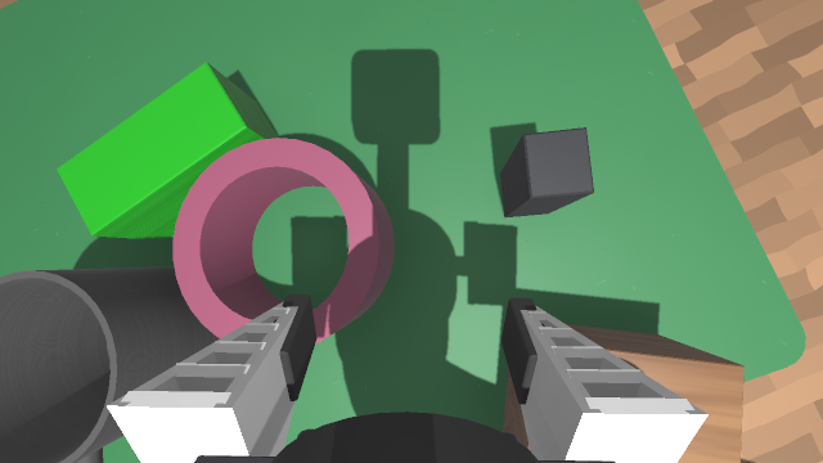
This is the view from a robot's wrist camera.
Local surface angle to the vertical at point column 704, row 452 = 90°
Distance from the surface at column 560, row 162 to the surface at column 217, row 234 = 0.172 m
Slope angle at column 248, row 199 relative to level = 90°
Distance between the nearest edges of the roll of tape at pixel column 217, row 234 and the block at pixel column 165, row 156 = 0.005 m
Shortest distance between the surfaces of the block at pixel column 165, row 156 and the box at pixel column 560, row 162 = 0.131 m
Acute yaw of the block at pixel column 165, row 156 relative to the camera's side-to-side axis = 33°
